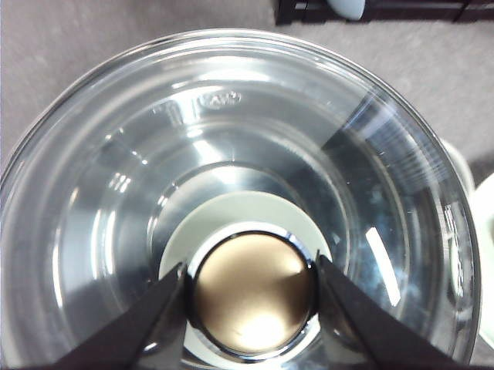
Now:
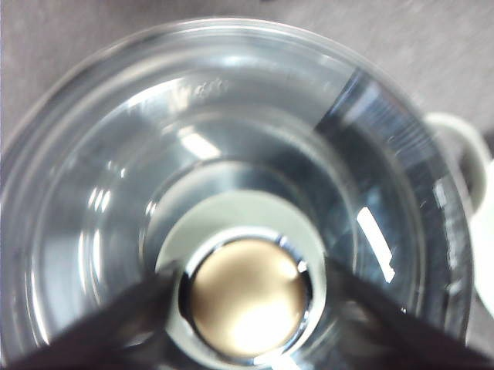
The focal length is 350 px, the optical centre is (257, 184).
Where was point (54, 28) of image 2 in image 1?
[86, 35]
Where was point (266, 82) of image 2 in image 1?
[283, 96]
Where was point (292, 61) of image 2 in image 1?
[308, 79]
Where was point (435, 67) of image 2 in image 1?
[431, 96]
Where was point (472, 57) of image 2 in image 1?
[465, 90]
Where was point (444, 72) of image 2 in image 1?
[439, 102]
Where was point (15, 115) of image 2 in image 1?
[43, 112]
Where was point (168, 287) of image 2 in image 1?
on the gripper
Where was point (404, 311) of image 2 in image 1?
on the gripper
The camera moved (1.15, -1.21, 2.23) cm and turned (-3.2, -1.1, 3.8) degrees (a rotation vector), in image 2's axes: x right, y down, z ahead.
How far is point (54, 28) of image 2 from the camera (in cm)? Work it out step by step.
In image 1: (86, 35)
Lens distortion: small
With the camera's turn undone = (86, 35) rotated by (3.2, 1.1, -3.8) degrees = (80, 25)
Shift in x = 80 − 54 = 26 px
Pixels from centre = 80 − 257 = -177 px
Depth = (focal length × move right − pixels from centre × move ahead) ÷ shift = (350 × 1.15 − (-177) × 2.23) ÷ 26 = (402.5 − (-394.71)) ÷ 26 = 797.21 ÷ 26 = 30.7 cm
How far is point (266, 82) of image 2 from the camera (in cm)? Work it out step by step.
In image 1: (283, 96)
Lens distortion: small
With the camera's turn undone = (283, 96) rotated by (3.2, 1.1, -3.8) degrees = (284, 73)
Shift in x = 284 − 266 = 18 px
Pixels from centre = 284 − 257 = 27 px
Depth = (focal length × move right − pixels from centre × move ahead) ÷ shift = (350 × 1.15 − 27 × 2.23) ÷ 18 = (402.5 − 60.21) ÷ 18 = 342.29 ÷ 18 = 19.0 cm
